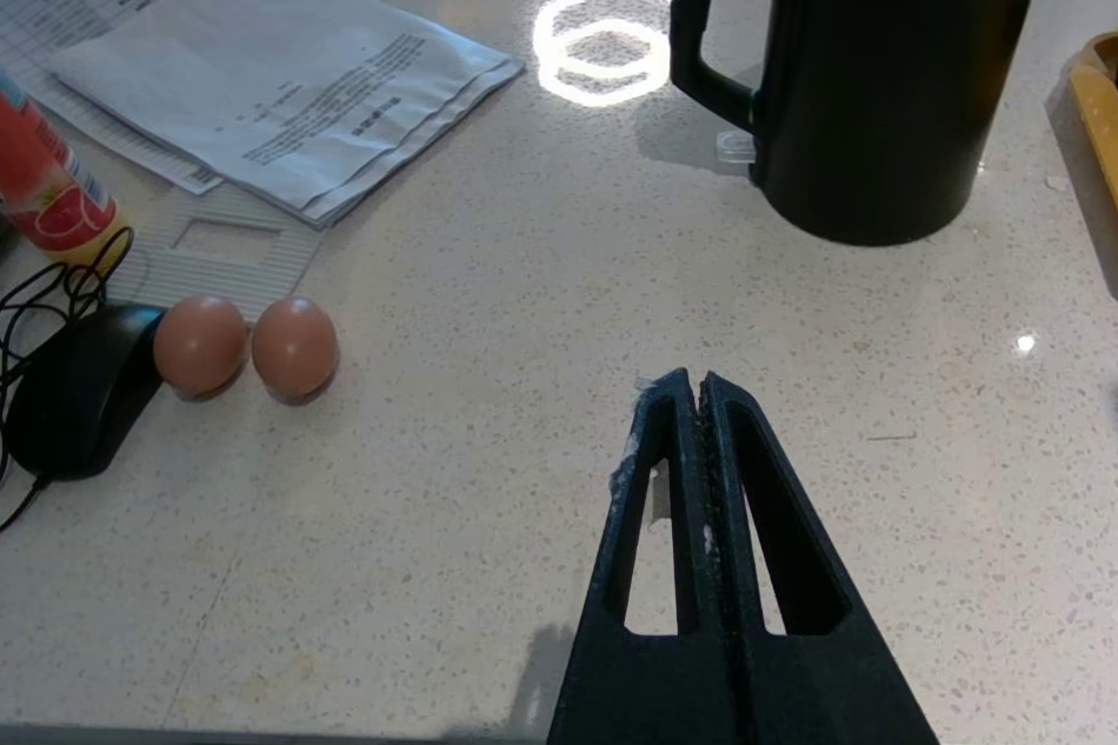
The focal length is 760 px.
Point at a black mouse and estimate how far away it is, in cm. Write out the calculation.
Position in the image: (87, 386)
Edges: (30, 471), (136, 306)
Size in the image = sqrt((136 - 30)^2 + (471 - 306)^2) = 196 px
True size ≈ 10.7 cm
Depth = focal length * true size / size in the image = 760 * 10.7 / 196 = 41.5 cm
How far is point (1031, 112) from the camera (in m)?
0.514
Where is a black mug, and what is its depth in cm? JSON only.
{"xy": [866, 113], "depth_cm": 39.4}
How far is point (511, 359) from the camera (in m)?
0.433
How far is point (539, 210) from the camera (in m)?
0.497
